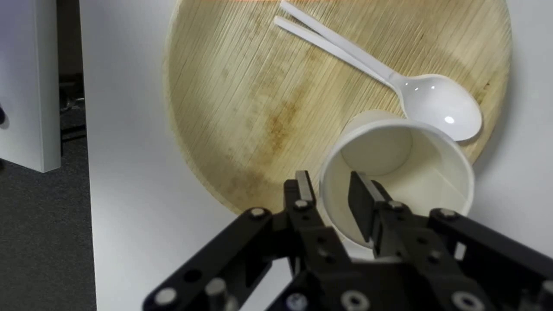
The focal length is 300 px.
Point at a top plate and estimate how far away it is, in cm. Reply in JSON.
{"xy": [242, 108], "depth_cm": 26.2}
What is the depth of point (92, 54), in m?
0.32
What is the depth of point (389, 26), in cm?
21.1
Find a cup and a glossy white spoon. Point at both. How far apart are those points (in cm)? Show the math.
Cup: pixel (425, 182), depth ≈ 21.1 cm
Glossy white spoon: pixel (408, 88), depth ≈ 21.4 cm
Offset across the image ≈ 6.8 cm
Depth offset = 21.4 - 21.1 = 0.3 cm
Straight-line distance = √(offset across the image² + depth offset²) = √(6.8² + 0.3²) = 6.8 cm
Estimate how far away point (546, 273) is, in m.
0.09
